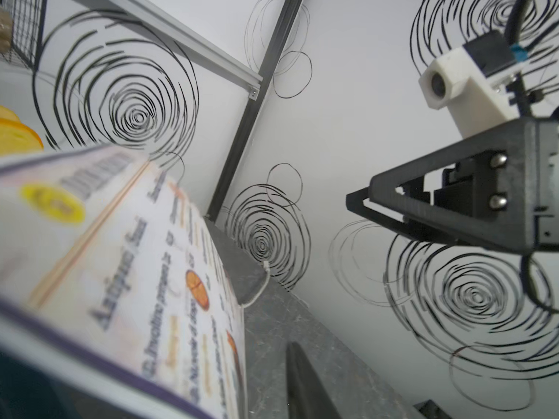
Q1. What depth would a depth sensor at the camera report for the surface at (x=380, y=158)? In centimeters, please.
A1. 57.9

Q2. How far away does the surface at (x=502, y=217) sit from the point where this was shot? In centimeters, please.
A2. 14.5

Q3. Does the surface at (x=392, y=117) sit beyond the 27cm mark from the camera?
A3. yes

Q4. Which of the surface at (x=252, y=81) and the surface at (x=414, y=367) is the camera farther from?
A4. surface at (x=252, y=81)

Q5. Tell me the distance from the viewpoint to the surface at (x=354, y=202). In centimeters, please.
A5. 25.7

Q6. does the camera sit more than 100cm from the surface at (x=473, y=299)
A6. no

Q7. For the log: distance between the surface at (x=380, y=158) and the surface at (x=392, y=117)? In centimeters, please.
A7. 8.4

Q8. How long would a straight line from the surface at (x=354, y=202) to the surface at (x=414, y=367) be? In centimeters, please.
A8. 50.7

